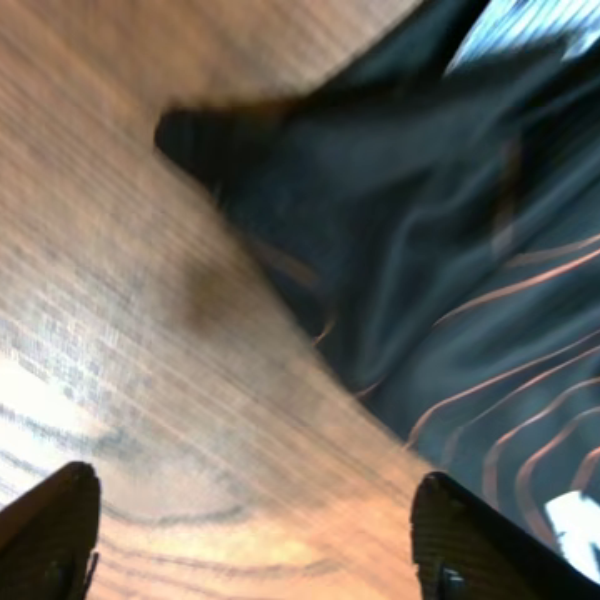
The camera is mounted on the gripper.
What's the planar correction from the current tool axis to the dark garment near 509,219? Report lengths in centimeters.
Right by 5.7 centimeters and up by 3.5 centimeters.
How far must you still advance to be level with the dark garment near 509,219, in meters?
About 0.046 meters.
